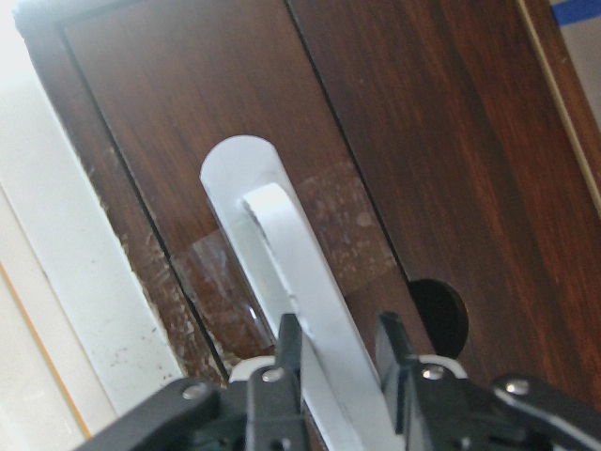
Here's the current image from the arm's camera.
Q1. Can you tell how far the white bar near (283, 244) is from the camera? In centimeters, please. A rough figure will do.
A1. 13

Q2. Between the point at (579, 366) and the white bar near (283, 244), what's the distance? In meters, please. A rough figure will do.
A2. 0.16

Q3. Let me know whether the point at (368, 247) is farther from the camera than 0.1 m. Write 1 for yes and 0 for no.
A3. 1

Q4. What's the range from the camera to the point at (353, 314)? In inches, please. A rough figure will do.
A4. 7

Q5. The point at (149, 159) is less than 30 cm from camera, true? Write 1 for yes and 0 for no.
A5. 1

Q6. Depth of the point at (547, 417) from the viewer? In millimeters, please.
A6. 91

